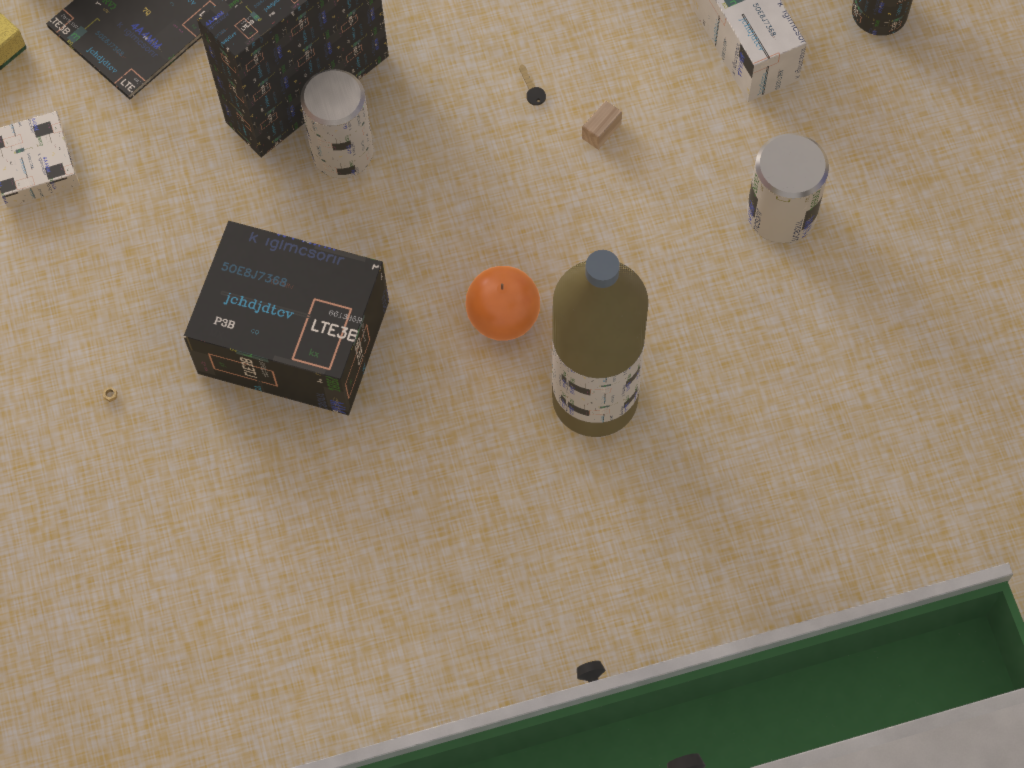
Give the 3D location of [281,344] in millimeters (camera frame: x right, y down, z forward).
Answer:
(-226, -39, 2109)

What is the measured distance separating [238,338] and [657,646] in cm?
50.9

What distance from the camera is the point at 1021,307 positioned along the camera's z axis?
221.9cm

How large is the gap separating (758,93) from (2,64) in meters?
0.82

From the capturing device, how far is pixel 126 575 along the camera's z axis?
212.3cm

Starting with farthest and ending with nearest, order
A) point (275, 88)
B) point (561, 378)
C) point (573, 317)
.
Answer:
1. point (275, 88)
2. point (561, 378)
3. point (573, 317)

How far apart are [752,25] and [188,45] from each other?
0.61 m

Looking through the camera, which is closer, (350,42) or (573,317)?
(573,317)

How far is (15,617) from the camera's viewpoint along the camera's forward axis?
2108 mm

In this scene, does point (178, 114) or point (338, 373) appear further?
point (178, 114)

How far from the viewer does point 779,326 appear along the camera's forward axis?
221.4cm

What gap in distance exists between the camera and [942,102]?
7.584ft

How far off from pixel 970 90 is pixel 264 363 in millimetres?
821

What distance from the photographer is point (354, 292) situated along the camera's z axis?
6.986 ft

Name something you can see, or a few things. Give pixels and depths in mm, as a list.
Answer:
- can (337, 123): 2177 mm

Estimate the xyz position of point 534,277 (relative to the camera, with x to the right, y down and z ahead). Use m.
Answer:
(0.023, -0.111, 2.240)

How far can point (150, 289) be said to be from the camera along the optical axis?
2.24 metres

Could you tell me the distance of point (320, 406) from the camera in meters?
2.18
